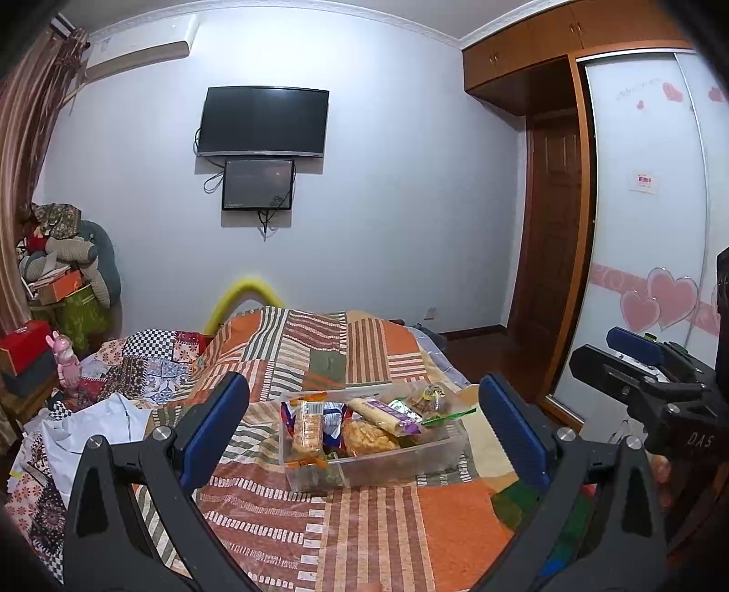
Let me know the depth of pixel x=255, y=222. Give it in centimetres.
146.5 cm
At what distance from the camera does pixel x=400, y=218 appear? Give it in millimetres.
1769 mm
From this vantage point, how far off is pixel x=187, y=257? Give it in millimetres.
1368 mm
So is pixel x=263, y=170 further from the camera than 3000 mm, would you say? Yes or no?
No
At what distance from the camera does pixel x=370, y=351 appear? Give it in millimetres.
818 mm
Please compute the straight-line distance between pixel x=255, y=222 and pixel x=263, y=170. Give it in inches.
11.8 in
